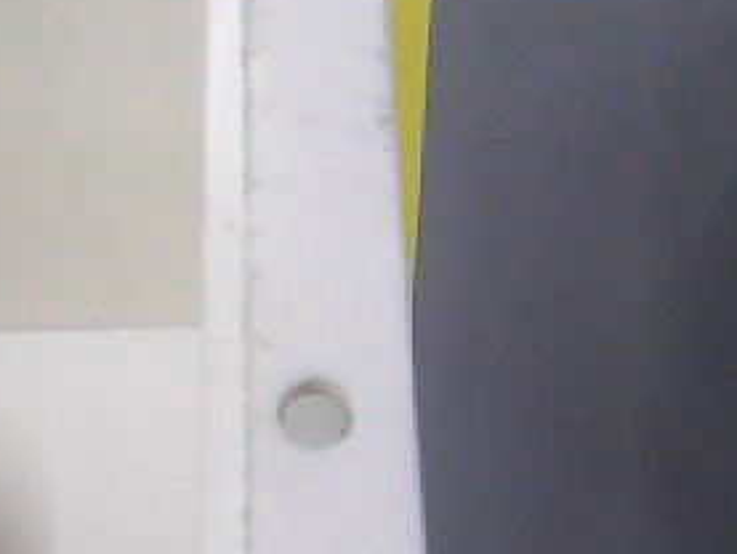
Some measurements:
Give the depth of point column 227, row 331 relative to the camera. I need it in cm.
It's about 9.9 centimetres away.
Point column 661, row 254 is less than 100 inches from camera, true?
Yes
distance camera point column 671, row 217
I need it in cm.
The camera is 134.3 centimetres from point column 671, row 217.
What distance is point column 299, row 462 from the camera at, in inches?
3.7 inches from the camera.
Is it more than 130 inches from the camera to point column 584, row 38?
No
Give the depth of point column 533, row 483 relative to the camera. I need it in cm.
Roughly 121.1 centimetres from the viewpoint.
